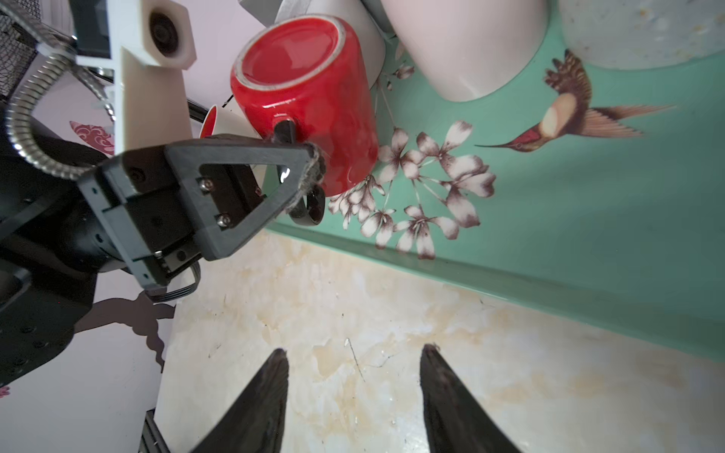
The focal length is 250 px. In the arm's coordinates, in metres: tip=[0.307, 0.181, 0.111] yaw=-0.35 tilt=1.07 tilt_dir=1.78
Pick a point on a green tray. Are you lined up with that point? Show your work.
Green tray: pixel (589, 195)
Spot straight below the gripper: (464, 348)
Gap right in the image ≈ 0.079 m
Gap up in the image ≈ 0.072 m
Image right, in the arm's axes = (cos(yaw), sin(yaw)) = (cos(-0.35), sin(-0.35)) = (0.939, -0.343)
Image up, in the arm's axes = (-sin(yaw), cos(yaw)) = (0.343, 0.939)
Move = gap right × image right + gap up × image up = 0.079 × (0.939, -0.343) + 0.072 × (0.343, 0.939) = (0.099, 0.041) m
Target = tip + move = (0.307, 0.181) + (0.099, 0.041) = (0.406, 0.222) m
Distance to move = √(0.099² + 0.041²) = 0.107 m
Lined up (within 0.02 m)? 0.107 ≥ 0.02, so no
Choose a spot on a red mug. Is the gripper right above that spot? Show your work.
Red mug: pixel (309, 90)
Spot straight below the gripper: (464, 348)
Gap right in the image ≈ -0.019 m
Gap up in the image ≈ 0.127 m
Image right, in the arm's axes = (cos(yaw), sin(yaw)) = (cos(-0.35), sin(-0.35)) = (0.939, -0.343)
Image up, in the arm's axes = (-sin(yaw), cos(yaw)) = (0.343, 0.939)
Move = gap right × image right + gap up × image up = -0.019 × (0.939, -0.343) + 0.127 × (0.343, 0.939) = (0.026, 0.126) m
Target = tip + move = (0.307, 0.181) + (0.026, 0.126) = (0.333, 0.307) m
Distance to move = √(0.026² + 0.126²) = 0.129 m
Lined up (within 0.02 m)? 0.129 ≥ 0.02, so no
